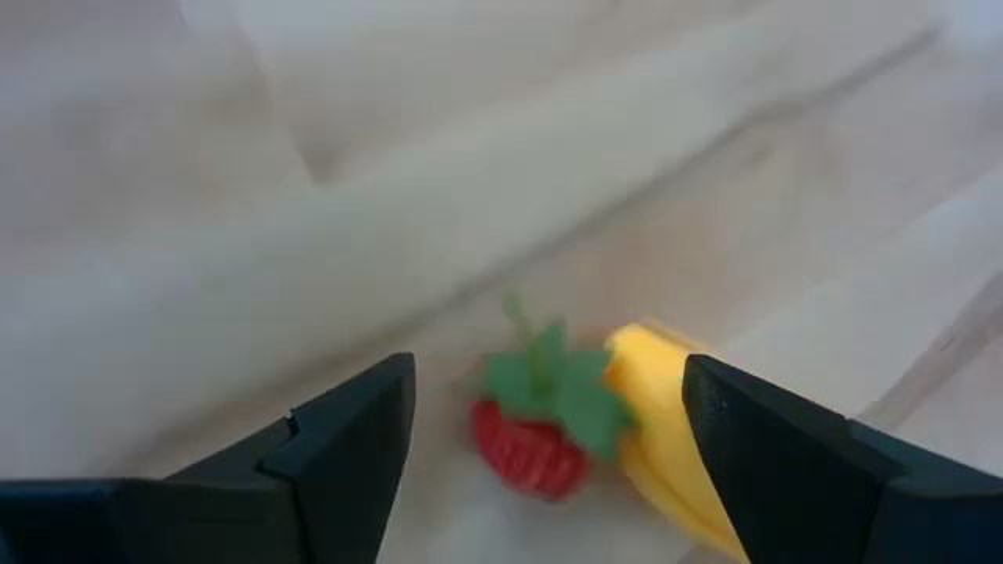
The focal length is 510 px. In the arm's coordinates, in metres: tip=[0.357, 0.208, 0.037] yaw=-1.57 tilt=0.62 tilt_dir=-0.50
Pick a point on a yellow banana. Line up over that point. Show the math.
Yellow banana: pixel (666, 447)
Where the gripper would land: (551, 375)
Gap right in the picture ≈ 0.027 m
Gap up in the picture ≈ -0.017 m
Picture right, in the arm's axes = (cos(yaw), sin(yaw)) = (cos(-1.57), sin(-1.57)) = (0.001, -1.000)
Picture up, in the arm's axes = (-sin(yaw), cos(yaw)) = (1.000, 0.001)
Move = gap right × picture right + gap up × picture up = 0.027 × (0.001, -1.000) + (-0.017) × (1.000, 0.001) = (-0.017, -0.027) m
Goal = tip + move = (0.357, 0.208) + (-0.017, -0.027) = (0.340, 0.181) m
Length of the move = √((-0.017)² + (-0.027)²) = 0.032 m
Already lined up (within 0.02 m)? 0.032 ≥ 0.02, so no
